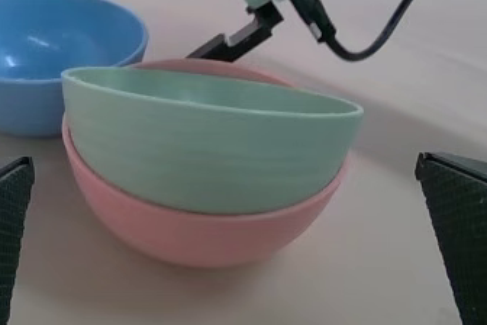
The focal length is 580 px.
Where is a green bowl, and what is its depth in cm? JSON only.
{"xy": [189, 142], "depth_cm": 19.7}
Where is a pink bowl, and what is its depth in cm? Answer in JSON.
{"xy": [167, 234], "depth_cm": 21.7}
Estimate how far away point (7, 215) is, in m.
0.09
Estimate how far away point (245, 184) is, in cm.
20.6
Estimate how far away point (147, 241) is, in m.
0.22
